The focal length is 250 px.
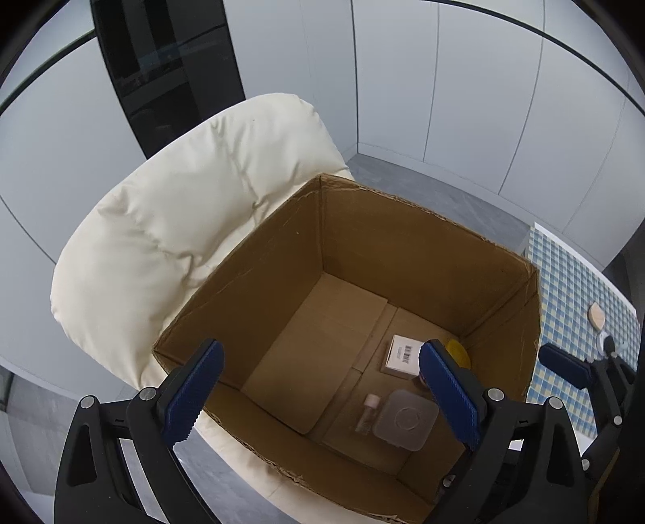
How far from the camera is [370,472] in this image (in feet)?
0.794

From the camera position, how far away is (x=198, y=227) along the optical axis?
0.308m

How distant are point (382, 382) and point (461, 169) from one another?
4.094ft

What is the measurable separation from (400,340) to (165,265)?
1.106 ft

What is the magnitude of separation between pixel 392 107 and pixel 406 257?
1186 millimetres

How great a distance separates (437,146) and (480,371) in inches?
48.87

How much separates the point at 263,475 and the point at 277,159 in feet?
1.406

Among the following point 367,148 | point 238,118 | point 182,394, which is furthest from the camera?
point 367,148

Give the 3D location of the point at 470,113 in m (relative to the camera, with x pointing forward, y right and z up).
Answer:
(0.843, 0.709, 0.761)

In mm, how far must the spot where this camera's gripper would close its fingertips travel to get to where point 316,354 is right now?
266

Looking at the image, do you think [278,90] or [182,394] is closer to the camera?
[182,394]

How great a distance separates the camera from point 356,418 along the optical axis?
1.045ft

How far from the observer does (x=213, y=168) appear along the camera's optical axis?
12.14 inches

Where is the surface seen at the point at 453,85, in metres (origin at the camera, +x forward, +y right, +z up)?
(0.785, 0.615, 0.873)

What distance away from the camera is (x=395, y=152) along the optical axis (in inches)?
51.31

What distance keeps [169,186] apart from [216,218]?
0.085 m

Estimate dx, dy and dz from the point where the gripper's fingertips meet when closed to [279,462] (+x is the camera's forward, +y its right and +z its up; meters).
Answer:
(0.001, -0.028, -0.093)

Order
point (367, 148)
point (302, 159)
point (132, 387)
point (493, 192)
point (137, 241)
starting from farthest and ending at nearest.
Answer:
point (367, 148) > point (493, 192) > point (132, 387) > point (302, 159) > point (137, 241)

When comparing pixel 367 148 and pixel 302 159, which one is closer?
pixel 302 159

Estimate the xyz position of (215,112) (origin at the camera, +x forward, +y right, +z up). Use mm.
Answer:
(609, -328, 502)

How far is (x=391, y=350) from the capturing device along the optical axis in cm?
33.0

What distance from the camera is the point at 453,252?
10.56 inches

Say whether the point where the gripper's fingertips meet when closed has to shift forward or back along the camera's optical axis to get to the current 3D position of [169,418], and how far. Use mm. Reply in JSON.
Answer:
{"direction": "back", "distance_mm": 73}

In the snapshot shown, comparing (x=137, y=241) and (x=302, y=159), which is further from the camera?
(x=302, y=159)

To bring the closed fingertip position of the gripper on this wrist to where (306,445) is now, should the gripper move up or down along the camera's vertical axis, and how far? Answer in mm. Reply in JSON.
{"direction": "down", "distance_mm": 173}

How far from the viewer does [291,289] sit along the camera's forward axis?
37.6 cm

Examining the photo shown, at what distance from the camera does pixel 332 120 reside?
110.0 centimetres
